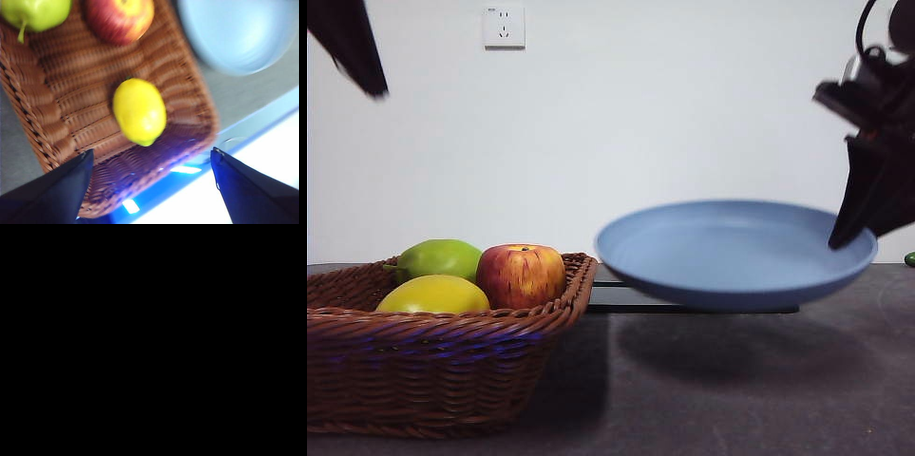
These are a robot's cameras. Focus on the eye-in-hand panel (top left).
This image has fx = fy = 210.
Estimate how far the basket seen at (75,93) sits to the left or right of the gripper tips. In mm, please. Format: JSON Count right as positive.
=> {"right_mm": -92}
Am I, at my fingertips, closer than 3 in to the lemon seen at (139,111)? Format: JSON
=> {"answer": false}
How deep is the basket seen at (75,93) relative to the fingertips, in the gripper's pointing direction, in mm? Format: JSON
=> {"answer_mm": 130}
